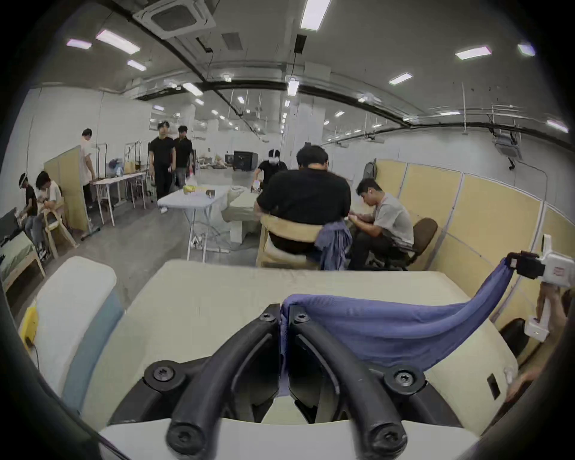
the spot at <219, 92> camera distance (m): 4.67
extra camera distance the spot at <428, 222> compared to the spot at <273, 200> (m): 0.38
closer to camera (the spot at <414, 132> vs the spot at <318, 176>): spot at <318, 176>
